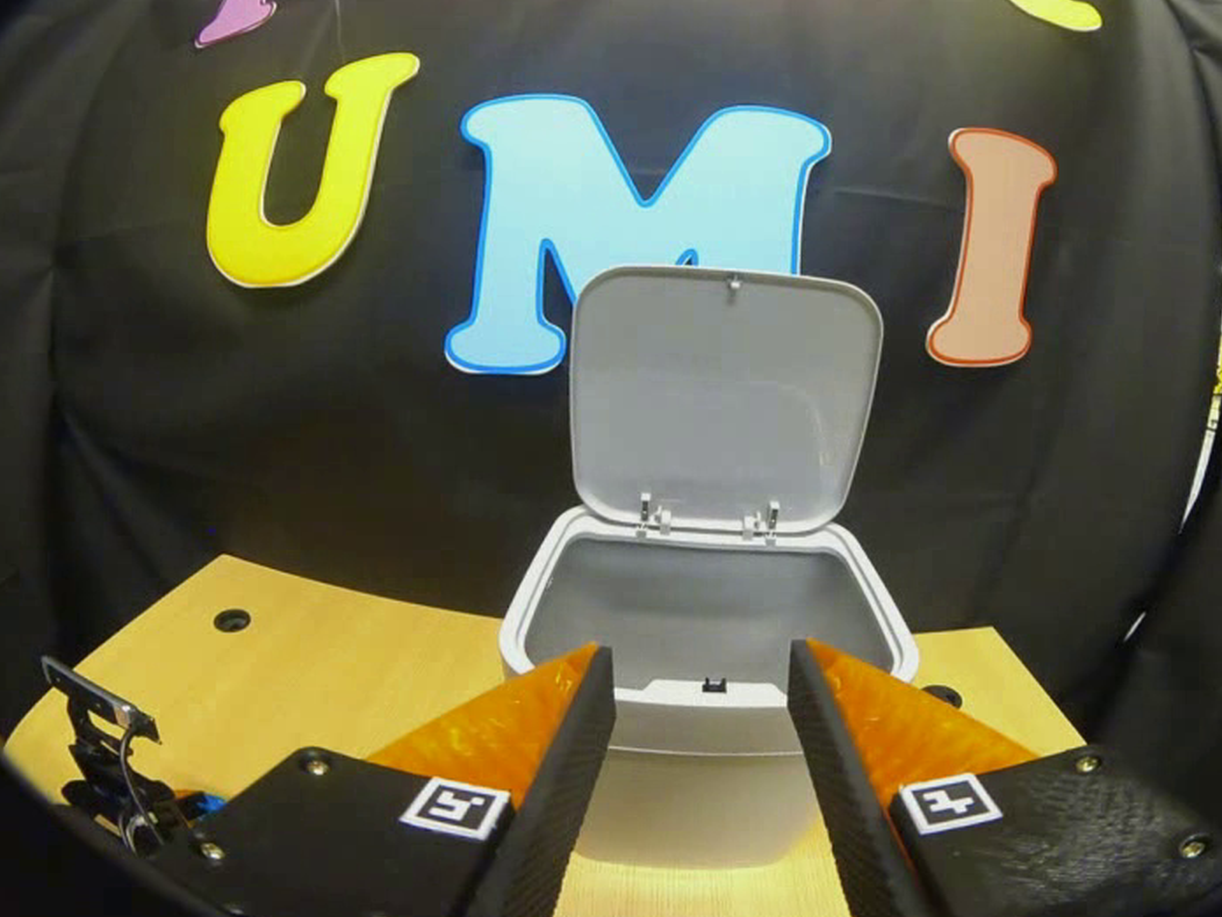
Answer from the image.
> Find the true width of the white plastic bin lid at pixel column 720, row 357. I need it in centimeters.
Probably around 18.7 cm.
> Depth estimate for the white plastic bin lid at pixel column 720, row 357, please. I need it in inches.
The white plastic bin lid at pixel column 720, row 357 sits about 13.2 in away.
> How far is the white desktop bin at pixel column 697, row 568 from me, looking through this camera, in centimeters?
39.4 cm.
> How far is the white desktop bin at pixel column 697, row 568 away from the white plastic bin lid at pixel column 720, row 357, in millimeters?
approx 176 mm
